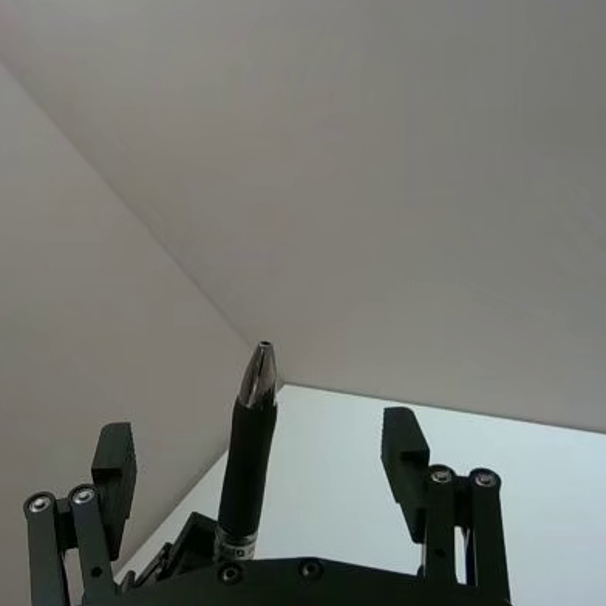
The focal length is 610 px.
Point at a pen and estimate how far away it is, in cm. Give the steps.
Location: (243, 475)
Opposite edges: (230, 448), (269, 454)
Size in pixels = √((269 - 230)² + (454 - 448)²) = 39 px
True size ≈ 1.1 cm
Distance = focal length × true size / size in pixels = 610 × 1.1 / 39 = 17.2 cm
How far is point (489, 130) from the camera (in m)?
0.32
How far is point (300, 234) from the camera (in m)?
0.55
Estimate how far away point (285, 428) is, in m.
0.78
